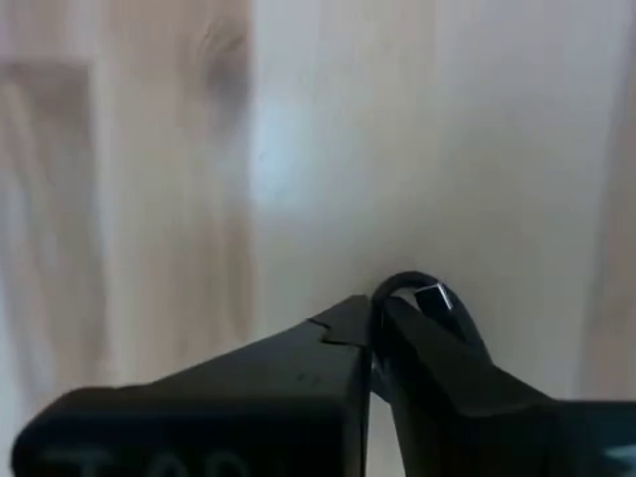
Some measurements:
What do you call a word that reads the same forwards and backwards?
A palindrome
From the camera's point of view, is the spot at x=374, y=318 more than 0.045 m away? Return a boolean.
true
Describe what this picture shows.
A close, blurry view of a pale wooden surface, with dark gripper jaws at the bottom and a curved black cable-like loop between them.
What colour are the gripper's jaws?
The jaws are black.
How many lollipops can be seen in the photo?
There are no lollipops in view.
